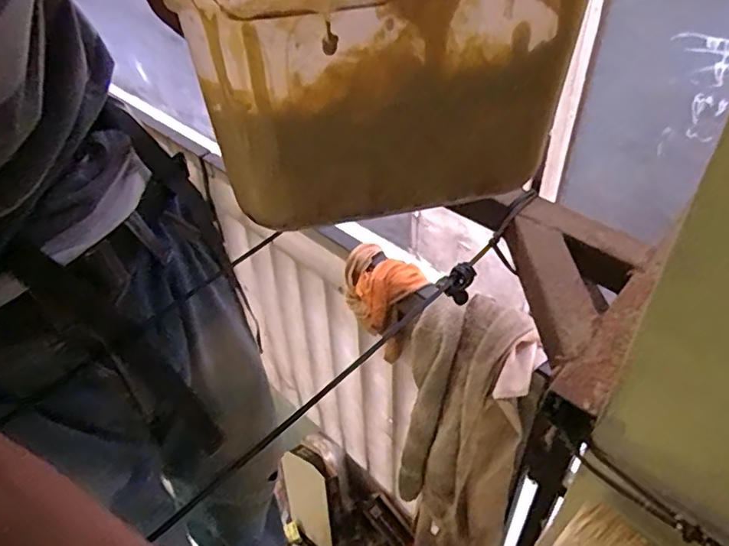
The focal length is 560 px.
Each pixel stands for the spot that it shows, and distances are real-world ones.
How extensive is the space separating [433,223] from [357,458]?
154.3 cm

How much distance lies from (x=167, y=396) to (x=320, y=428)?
1.305 meters

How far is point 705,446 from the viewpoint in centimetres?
32.6

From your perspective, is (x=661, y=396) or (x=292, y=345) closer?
(x=661, y=396)

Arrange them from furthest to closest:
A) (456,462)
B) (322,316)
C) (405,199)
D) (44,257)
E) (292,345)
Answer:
(292,345) > (322,316) > (456,462) > (44,257) > (405,199)

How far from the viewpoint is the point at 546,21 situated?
0.168 m

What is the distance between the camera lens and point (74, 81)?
39.4 cm

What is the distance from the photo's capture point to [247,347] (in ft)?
2.168

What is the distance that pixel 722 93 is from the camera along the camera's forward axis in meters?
1.736

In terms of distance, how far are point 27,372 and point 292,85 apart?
379mm

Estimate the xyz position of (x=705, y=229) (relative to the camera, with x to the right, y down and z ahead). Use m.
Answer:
(0.153, -0.019, 0.255)

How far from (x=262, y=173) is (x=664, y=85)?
2065mm

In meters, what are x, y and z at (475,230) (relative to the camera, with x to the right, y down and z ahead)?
(0.575, -0.219, 2.910)

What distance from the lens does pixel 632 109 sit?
199.8cm

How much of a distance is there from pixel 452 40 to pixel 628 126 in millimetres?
2140

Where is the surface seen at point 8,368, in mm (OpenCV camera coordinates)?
(-267, 72, 411)

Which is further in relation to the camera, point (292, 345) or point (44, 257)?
point (292, 345)

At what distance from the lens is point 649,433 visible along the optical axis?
0.347m

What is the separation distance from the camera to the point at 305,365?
1.534 m

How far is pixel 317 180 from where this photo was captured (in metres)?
0.183

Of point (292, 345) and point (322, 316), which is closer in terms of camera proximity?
point (322, 316)

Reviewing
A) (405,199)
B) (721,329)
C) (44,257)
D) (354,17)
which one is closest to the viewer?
(354,17)

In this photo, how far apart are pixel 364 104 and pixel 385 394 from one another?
1169mm
